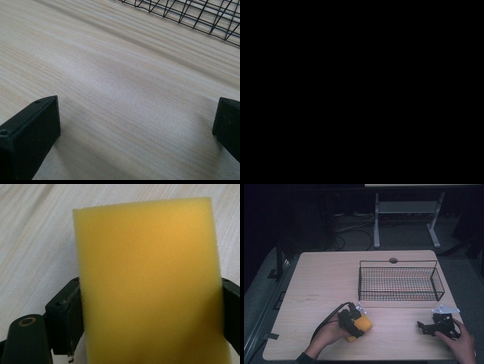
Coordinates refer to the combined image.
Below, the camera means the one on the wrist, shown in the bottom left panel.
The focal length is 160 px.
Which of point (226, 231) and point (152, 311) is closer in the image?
point (152, 311)

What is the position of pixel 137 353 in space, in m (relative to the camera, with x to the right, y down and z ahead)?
(0.008, 0.036, 0.073)

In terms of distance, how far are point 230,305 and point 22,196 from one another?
0.493 ft

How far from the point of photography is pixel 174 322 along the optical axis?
0.07 m

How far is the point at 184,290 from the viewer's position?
70 millimetres

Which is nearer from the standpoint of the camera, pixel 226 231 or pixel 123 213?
pixel 123 213

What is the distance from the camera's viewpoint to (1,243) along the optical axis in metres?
0.12

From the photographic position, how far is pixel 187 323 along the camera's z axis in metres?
0.07

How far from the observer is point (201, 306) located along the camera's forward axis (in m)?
0.07

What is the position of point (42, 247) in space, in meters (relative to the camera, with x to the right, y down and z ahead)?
(-0.055, -0.019, 0.121)

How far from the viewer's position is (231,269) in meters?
0.12

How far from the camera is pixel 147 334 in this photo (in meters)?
0.07

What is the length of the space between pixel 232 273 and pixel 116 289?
101 millimetres

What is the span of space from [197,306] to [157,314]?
0.74 inches

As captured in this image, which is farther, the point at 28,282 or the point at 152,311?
the point at 28,282

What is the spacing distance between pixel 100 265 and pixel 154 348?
1.76 inches

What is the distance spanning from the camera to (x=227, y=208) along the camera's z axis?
12.2 cm

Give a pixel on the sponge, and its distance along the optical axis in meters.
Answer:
[148,285], 0.070 meters
